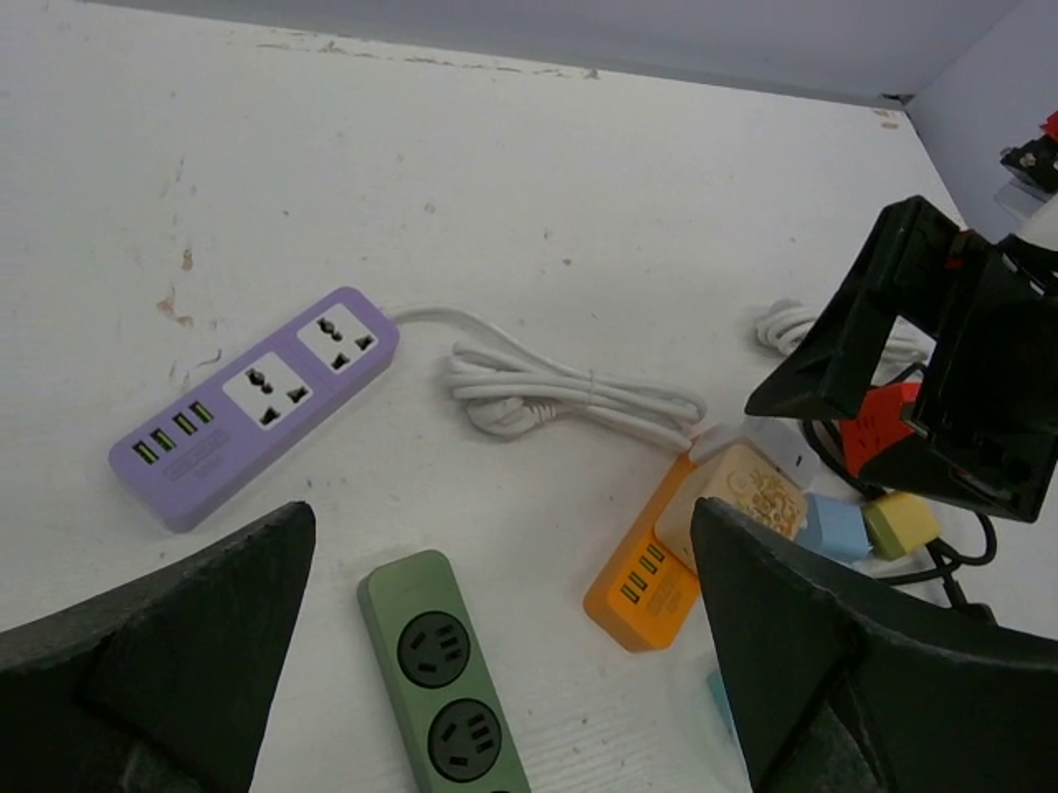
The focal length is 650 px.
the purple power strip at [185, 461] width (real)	53 mm
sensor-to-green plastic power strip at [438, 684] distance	313 mm
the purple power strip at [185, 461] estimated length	155 mm
